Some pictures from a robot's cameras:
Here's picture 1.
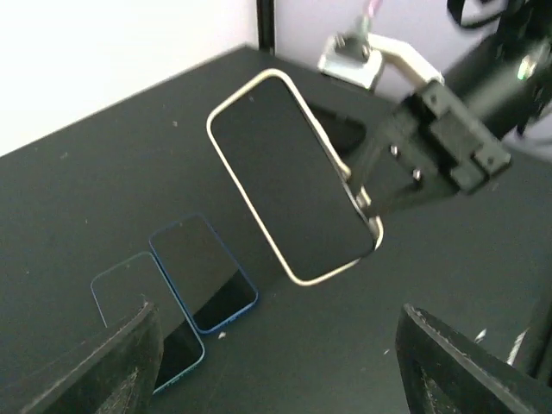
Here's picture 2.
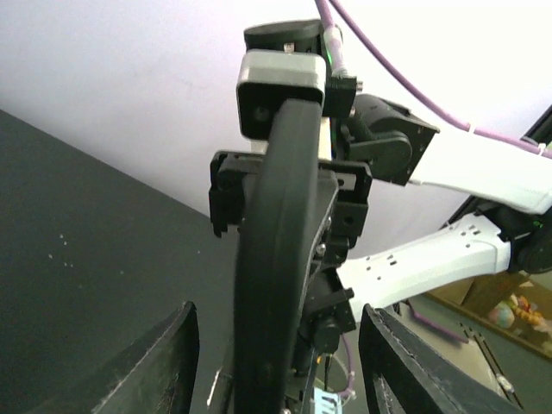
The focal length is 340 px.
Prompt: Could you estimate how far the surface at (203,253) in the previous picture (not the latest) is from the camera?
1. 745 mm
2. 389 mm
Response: 2.

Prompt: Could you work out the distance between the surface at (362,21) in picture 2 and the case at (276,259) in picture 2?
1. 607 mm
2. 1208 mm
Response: 1.

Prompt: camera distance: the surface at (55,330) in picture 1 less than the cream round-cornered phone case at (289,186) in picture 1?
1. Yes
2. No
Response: 2.

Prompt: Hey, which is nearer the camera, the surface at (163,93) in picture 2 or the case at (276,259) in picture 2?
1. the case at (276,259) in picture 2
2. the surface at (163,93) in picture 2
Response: 1.

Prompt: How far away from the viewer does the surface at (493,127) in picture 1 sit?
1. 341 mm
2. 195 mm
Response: 2.

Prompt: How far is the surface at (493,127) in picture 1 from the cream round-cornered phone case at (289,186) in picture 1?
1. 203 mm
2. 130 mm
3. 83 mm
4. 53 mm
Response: 2.

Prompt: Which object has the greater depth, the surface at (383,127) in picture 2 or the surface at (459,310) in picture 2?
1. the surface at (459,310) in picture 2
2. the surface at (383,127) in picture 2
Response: 1.

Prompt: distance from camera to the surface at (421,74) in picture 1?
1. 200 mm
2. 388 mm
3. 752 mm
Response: 1.

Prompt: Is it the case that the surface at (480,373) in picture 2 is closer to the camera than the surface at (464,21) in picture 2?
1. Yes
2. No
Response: 2.

